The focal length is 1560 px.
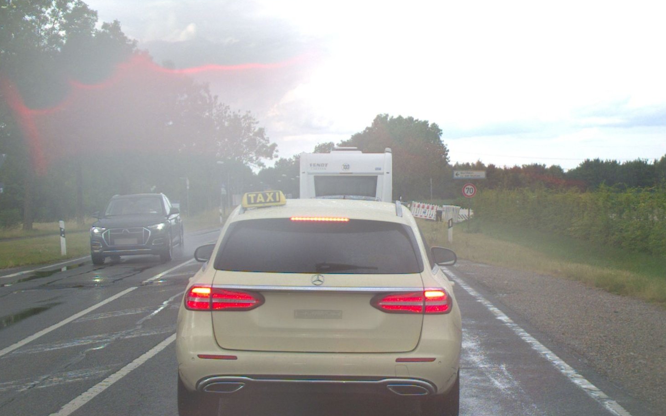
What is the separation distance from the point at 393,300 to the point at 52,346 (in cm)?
756

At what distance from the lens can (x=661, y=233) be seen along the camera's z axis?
4024cm

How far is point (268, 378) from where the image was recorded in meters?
9.12

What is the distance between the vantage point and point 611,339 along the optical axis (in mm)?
17245

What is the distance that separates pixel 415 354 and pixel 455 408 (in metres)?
0.43

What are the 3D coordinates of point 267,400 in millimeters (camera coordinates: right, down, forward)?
(-379, 1114, 9093)

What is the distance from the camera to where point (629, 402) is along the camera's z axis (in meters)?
11.6

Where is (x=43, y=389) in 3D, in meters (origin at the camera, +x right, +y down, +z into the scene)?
(-2.19, 1.37, 11.85)

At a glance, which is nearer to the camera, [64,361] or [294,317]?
[294,317]

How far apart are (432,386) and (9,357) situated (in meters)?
6.74

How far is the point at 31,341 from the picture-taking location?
1639 centimetres

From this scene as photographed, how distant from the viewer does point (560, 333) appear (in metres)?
17.9

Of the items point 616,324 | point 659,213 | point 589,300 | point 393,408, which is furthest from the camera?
point 659,213

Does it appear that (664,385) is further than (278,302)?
Yes

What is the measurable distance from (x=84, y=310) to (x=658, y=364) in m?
8.74

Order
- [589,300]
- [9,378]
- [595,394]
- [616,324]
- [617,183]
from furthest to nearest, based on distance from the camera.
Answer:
1. [617,183]
2. [589,300]
3. [616,324]
4. [9,378]
5. [595,394]

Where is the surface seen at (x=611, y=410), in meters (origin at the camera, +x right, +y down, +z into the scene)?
(1.94, 1.40, 10.86)

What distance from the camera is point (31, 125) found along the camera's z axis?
227 feet

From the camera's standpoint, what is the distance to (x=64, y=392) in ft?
39.3

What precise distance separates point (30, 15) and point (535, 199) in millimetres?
23503

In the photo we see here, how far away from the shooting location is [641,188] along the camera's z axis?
4272cm

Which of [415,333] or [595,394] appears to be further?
[595,394]

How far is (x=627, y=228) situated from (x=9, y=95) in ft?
104
